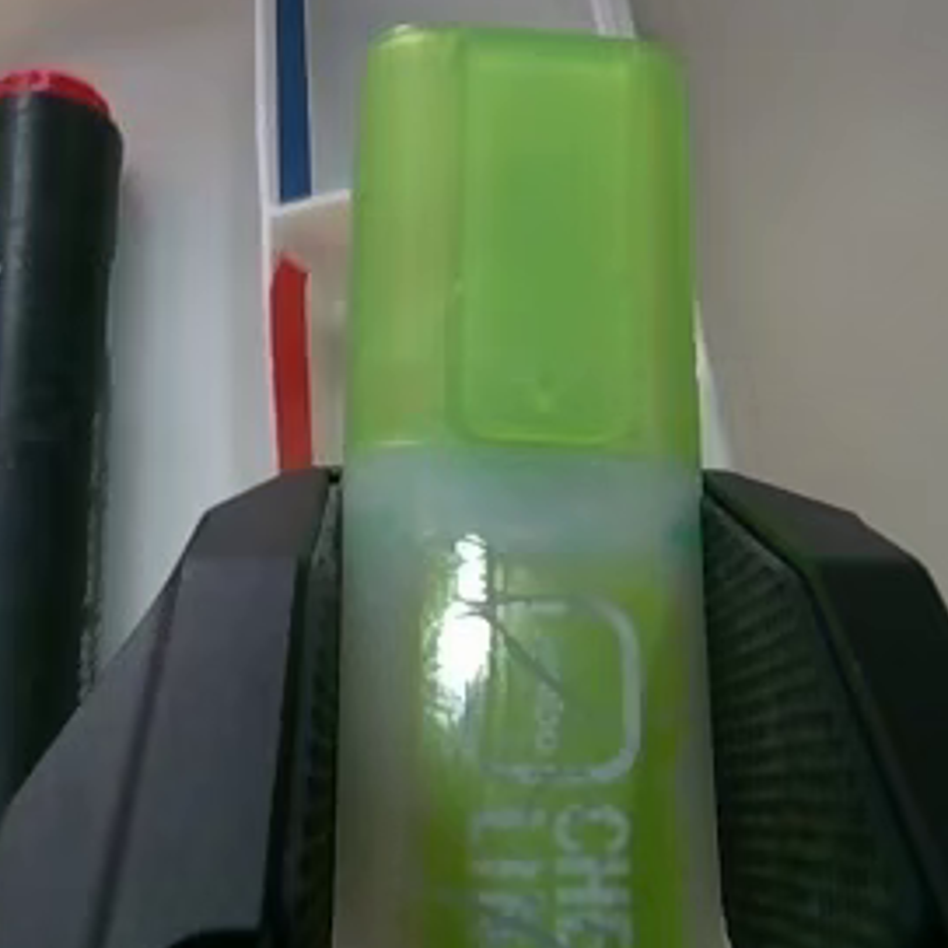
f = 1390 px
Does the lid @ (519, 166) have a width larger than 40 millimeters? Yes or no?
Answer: no
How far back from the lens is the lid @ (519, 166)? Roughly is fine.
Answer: 97 millimeters
